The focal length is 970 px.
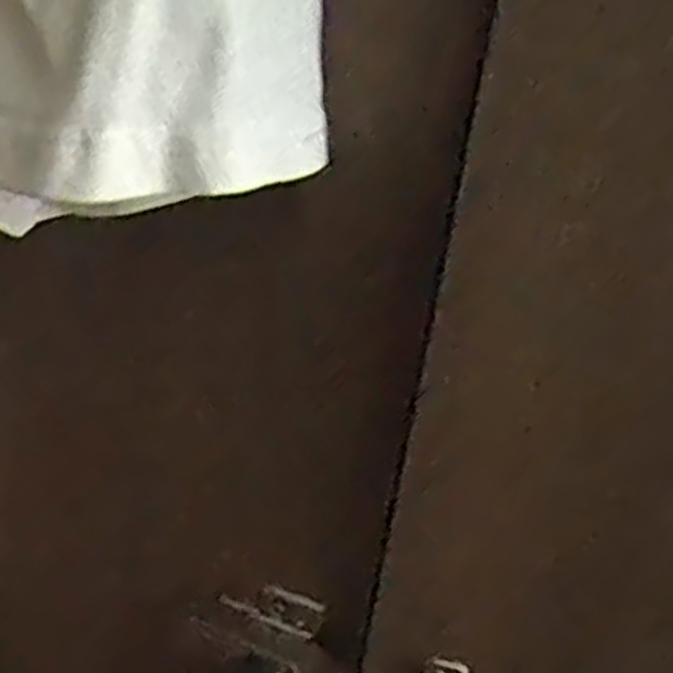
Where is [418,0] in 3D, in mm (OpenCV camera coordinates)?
(24, -97, 284)

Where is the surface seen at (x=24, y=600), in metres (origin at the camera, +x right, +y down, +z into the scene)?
(-0.150, 0.128, 0.463)

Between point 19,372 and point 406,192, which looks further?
point 19,372

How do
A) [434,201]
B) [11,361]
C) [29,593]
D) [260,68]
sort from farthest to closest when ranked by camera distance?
[29,593] > [11,361] > [434,201] > [260,68]

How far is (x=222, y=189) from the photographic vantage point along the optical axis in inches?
10.07

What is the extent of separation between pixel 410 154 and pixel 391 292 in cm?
5.3

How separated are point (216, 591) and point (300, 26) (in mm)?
241

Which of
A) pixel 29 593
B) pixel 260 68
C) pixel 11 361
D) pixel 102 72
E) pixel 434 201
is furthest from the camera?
pixel 29 593

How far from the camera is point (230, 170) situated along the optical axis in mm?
256

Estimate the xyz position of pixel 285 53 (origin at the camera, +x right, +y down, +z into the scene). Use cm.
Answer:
(-1.4, -7.8, 26.8)

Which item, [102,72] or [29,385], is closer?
[102,72]

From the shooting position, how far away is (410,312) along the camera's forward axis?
341mm

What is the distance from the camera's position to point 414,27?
0.947 feet

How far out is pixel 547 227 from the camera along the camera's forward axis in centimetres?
30.0

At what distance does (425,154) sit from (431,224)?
0.03m

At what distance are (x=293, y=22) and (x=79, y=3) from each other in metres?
0.06

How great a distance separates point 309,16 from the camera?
0.916ft

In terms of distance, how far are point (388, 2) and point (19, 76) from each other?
0.11m

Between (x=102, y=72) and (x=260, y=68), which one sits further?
(x=260, y=68)

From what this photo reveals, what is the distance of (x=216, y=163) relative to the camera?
25.4 centimetres

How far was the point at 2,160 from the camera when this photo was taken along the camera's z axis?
0.809ft

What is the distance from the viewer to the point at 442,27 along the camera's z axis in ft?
0.93
